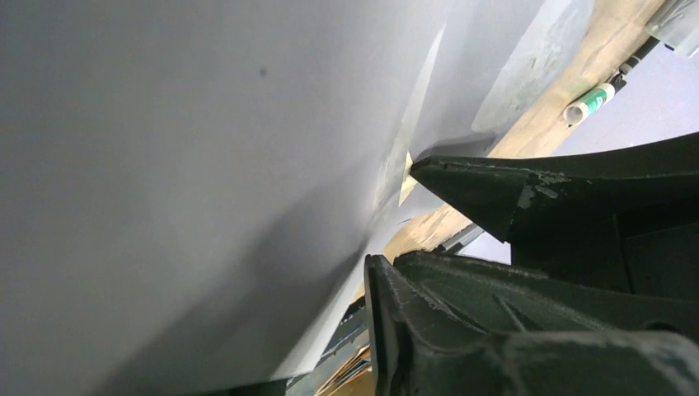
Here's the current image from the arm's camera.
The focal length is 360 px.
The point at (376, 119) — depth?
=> 4.1 inches
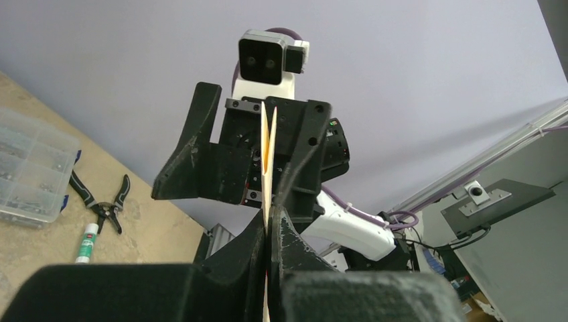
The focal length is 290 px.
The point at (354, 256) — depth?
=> 20.6 inches
